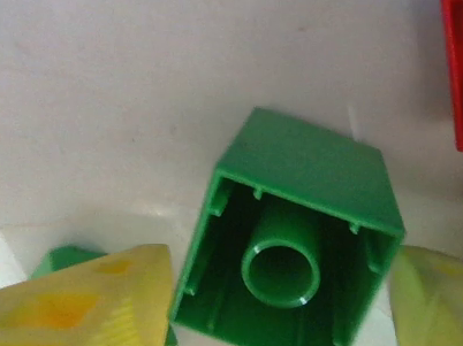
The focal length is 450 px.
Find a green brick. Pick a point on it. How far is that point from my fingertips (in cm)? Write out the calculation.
Where the fingertips would meet: pixel (284, 267), depth ≈ 9.4 cm
Green brick: pixel (298, 235), depth ≈ 7.7 cm
Forward = object depth - fingertip depth = 7.7 - 9.4 = -1.7 cm
Right of the fingertips ≈ 0.2 cm
Down from the fingertips ≈ -1.2 cm
Total distance = sqrt(forward^2 + right^2 + down^2) = sqrt((-1.7)^2 + 0.2^2 + (-1.2)^2) = 2.1 cm
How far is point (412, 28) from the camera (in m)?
0.103
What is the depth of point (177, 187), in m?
0.120
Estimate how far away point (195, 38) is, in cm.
10.9
